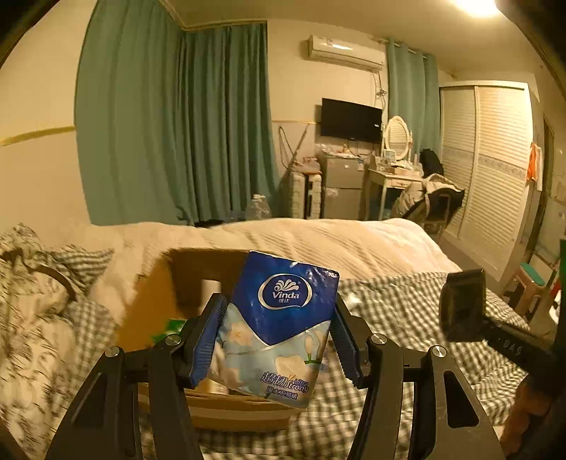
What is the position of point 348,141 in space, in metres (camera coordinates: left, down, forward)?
(-0.820, -1.127, 2.134)

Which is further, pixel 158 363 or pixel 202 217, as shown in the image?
pixel 202 217

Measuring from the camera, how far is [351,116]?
1.974 meters

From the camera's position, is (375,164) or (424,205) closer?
(424,205)

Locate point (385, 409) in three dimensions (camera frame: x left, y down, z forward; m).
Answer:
(-0.032, 0.048, 0.043)

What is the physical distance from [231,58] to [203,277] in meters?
2.441

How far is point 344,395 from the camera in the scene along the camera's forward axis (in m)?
0.286

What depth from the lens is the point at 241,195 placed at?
241.7cm

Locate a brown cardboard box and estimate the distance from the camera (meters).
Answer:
[226,414], 0.179 meters

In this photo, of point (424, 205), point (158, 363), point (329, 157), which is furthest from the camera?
point (329, 157)

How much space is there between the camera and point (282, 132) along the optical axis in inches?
83.00

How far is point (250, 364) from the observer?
0.084 meters

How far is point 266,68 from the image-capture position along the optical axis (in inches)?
68.58

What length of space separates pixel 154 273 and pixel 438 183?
1982mm

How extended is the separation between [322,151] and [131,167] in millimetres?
1803

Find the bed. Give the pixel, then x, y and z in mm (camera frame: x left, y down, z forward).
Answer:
(407, 318), at (-300, 172, 403)

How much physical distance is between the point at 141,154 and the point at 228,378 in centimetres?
160.9

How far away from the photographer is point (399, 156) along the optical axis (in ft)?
6.982

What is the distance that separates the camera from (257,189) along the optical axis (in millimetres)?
2331
